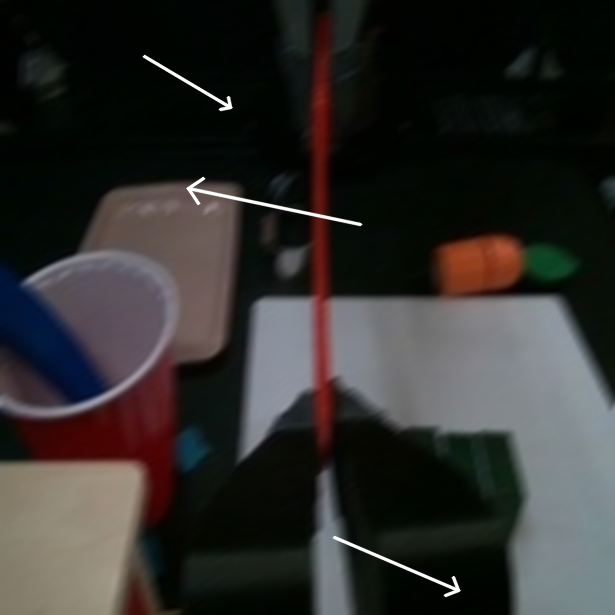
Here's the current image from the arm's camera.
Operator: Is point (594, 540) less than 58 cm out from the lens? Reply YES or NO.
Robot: YES
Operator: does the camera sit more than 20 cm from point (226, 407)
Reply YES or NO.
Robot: YES
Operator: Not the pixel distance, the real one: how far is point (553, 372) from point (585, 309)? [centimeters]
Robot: 8
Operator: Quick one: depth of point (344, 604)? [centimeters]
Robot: 25
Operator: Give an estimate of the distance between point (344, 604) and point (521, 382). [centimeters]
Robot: 18
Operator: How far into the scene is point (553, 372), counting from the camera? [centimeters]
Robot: 34
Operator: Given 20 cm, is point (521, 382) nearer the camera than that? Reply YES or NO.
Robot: NO
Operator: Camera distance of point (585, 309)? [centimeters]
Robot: 39
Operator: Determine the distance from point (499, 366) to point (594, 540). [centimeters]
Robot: 11
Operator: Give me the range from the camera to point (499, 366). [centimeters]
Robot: 35
